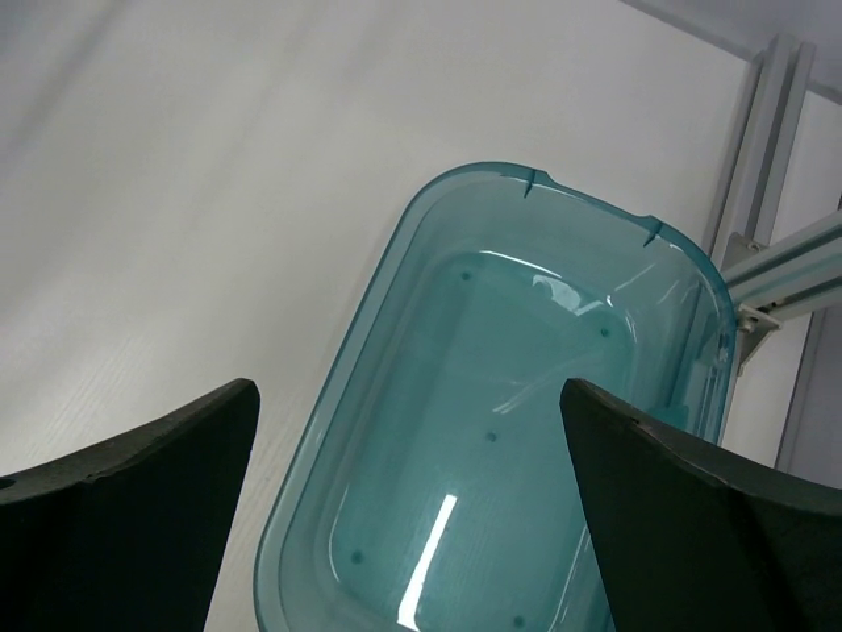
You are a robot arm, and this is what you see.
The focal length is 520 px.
The translucent teal plastic bin at (428,510) lies roughly 27 cm from the fingertips.
